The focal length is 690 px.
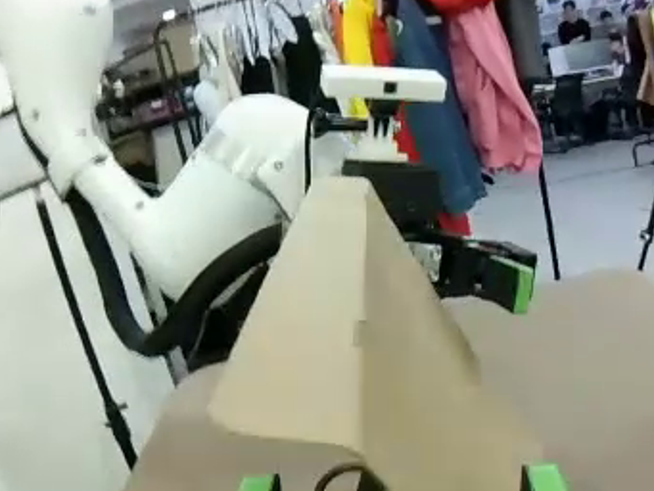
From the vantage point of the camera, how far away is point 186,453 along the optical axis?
66.5 cm

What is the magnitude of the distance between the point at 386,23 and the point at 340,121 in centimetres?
139.0

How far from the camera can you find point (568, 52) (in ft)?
18.892

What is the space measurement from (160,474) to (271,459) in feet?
0.385

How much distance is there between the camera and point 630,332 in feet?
2.165

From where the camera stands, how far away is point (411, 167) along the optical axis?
427 millimetres

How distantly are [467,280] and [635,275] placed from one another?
19.98 inches

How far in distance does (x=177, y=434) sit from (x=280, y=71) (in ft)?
4.293

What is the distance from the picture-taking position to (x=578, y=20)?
18.793ft

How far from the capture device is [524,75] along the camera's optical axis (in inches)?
73.40

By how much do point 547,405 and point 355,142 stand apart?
29.3 centimetres

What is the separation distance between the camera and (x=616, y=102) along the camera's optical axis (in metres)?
5.765

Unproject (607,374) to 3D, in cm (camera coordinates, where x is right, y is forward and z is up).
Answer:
(25.5, 59.1, -11.6)

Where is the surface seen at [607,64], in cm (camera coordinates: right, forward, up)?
(245.0, 571.3, 165.5)

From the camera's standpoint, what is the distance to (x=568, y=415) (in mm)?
544

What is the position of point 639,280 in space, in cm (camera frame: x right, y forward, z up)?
(37.7, 78.3, -3.9)

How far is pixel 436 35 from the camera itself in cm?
184.6
